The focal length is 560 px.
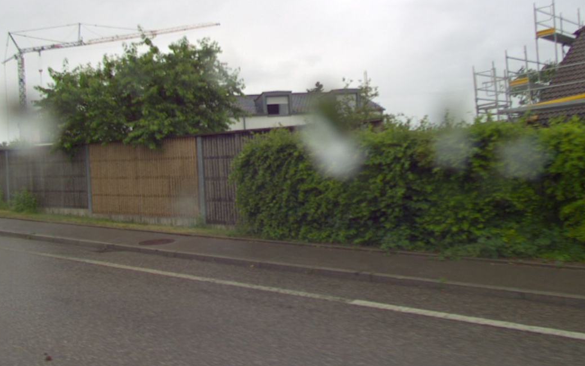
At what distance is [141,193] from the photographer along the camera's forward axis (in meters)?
16.7

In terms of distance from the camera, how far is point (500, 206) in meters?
9.47

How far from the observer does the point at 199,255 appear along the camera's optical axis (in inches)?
410

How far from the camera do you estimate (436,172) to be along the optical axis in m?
10.2

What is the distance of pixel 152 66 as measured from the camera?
57.3 ft

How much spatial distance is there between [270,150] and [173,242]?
2.96 metres

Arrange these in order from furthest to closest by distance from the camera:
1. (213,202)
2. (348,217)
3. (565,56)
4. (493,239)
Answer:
(565,56)
(213,202)
(348,217)
(493,239)

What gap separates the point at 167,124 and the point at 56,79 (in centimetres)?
483

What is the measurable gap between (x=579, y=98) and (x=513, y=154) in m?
11.7

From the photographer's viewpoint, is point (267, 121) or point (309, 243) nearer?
point (309, 243)

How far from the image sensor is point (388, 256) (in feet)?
31.8

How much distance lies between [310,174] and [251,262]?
7.62ft

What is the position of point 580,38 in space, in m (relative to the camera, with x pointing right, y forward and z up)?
(10.87, 22.23, 5.35)

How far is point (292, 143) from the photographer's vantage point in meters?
11.3

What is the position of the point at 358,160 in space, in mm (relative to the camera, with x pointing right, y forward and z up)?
(1167, 10256, 400)

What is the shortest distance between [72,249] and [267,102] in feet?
86.7

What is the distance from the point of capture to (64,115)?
18.0m

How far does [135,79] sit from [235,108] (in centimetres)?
333

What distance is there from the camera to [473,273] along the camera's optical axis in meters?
9.10

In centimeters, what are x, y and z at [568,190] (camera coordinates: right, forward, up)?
(413, 885, -10)

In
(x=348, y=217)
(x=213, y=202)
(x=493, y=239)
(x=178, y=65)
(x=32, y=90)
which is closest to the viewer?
(x=493, y=239)

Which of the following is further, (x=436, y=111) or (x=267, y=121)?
(x=267, y=121)

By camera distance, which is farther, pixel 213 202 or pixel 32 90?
pixel 32 90
